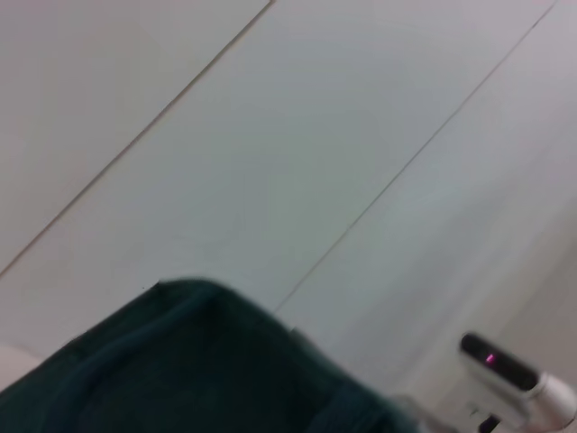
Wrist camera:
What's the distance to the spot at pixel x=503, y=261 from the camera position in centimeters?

130.2 centimeters.

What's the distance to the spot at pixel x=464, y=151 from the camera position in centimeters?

88.3 centimeters.

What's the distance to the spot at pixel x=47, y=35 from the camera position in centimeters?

39.1 centimeters.

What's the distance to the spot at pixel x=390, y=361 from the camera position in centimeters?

117.0 centimeters.

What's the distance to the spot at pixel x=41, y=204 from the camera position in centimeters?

45.7 centimeters.

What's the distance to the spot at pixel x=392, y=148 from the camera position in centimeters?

74.8 centimeters.

